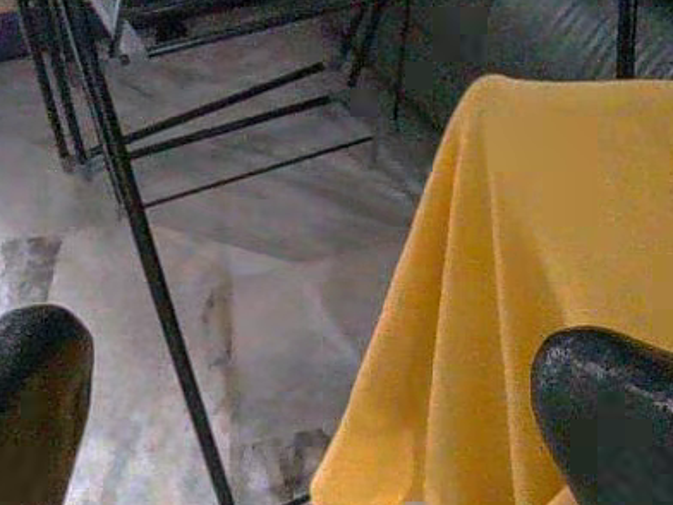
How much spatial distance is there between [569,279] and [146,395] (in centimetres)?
73.9

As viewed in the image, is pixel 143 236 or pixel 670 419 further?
pixel 143 236

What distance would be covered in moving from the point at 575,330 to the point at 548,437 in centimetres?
1.5

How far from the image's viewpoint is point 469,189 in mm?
300

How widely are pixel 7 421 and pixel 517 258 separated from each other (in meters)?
0.24

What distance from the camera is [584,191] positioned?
252 millimetres

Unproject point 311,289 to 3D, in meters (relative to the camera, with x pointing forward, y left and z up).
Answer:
(1.029, 0.038, -0.054)

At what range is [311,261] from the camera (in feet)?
3.51

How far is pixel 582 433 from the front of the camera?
89mm

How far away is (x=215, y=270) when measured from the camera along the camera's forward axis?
1055mm

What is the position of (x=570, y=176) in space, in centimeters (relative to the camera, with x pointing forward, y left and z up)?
(25.5, -8.1, 2.6)

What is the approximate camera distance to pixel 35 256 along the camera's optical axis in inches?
42.20

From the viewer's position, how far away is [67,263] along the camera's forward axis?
1.06 metres

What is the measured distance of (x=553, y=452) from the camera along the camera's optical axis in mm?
98

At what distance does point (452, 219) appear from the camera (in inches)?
12.19

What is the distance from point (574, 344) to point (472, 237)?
212 millimetres

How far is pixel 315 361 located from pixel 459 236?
0.66 meters

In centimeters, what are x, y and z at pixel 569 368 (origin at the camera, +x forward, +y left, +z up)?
(9.4, -3.0, -1.5)

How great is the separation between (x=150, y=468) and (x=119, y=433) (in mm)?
66
